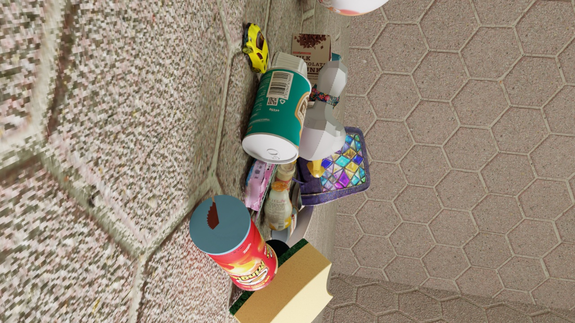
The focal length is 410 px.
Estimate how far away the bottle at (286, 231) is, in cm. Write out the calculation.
Edge pixels: (295, 207), (278, 239)
True size: about 9.9 cm
Size in pixels = sqrt((295 - 278)^2 + (239 - 207)^2) = 36 px
Distance = focal length * true size / size in pixels = 410 * 9.9 / 36 = 112.8 cm
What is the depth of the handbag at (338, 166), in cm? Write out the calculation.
Edge pixels: (296, 178), (368, 162)
True size: about 20.2 cm
Size in pixels = sqrt((368 - 296)^2 + (178 - 162)^2) = 74 px
Distance = focal length * true size / size in pixels = 410 * 20.2 / 74 = 111.9 cm
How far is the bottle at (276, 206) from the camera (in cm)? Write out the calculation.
Edge pixels: (278, 181), (278, 230)
True size: about 11.0 cm
Size in pixels = 230 - 181 = 49 px
Distance = focal length * true size / size in pixels = 410 * 11.0 / 49 = 92.0 cm
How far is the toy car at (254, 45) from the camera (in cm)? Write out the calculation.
Edge pixels: (257, 25), (252, 71)
True size: about 7.8 cm
Size in pixels = sqrt((257 - 252)^2 + (71 - 25)^2) = 46 px
Distance = focal length * true size / size in pixels = 410 * 7.8 / 46 = 69.5 cm
